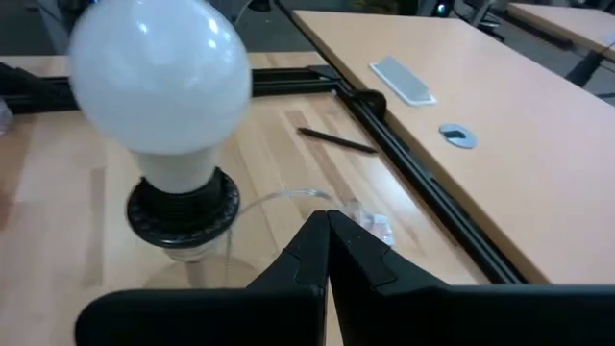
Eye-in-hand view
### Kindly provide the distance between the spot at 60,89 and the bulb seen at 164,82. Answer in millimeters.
511 millimeters

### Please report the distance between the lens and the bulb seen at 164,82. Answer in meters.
0.09 meters

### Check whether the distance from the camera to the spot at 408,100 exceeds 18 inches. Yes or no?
yes

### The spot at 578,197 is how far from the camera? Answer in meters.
0.54 meters

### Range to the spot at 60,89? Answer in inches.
18 inches

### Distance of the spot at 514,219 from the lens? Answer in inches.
18 inches

